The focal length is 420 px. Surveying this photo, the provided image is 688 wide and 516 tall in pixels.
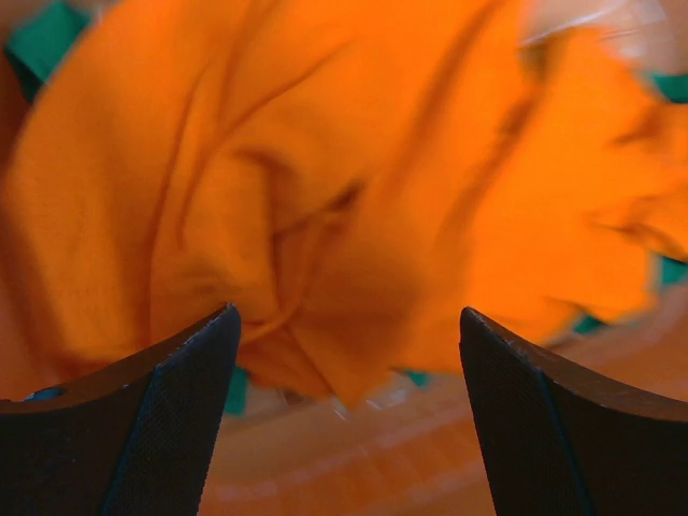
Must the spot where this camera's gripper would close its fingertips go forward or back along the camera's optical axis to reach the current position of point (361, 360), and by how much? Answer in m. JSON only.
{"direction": "forward", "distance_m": 0.029}

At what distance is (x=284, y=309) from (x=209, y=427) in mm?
54

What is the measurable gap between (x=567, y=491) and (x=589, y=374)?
0.086ft

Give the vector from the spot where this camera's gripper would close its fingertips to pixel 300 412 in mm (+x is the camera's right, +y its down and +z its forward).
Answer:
(-25, 58, 67)

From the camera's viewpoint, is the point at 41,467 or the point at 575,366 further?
the point at 575,366

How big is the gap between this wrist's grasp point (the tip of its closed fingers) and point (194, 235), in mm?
59

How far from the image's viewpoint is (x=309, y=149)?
0.457 feet

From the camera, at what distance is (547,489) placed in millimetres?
80

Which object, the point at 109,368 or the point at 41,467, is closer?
the point at 41,467

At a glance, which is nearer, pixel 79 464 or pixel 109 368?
pixel 79 464

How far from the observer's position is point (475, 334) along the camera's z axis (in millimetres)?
125

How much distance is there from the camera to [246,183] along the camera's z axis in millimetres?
142

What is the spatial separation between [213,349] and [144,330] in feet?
0.137

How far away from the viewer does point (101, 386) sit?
0.257 ft

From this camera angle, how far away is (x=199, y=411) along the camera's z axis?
10.7 centimetres

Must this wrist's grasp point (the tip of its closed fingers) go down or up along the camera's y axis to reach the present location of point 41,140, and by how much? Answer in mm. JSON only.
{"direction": "up", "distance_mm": 56}

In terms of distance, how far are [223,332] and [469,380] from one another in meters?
0.077

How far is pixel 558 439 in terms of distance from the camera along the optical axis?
0.075 meters

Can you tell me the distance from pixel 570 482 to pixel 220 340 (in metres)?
0.095

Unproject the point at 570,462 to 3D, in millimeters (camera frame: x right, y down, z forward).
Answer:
(38, 35, 72)

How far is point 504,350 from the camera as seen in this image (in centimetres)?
10.2

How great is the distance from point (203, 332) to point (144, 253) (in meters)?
0.047

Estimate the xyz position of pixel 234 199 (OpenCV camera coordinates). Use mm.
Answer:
(-39, -21, 141)

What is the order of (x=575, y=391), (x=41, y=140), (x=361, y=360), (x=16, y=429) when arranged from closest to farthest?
(x=16, y=429) → (x=575, y=391) → (x=41, y=140) → (x=361, y=360)

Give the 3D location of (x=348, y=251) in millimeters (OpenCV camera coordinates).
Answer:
(-1, -4, 151)

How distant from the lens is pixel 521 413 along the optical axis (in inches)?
3.60

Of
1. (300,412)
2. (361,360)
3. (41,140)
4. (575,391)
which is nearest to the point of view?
(575,391)
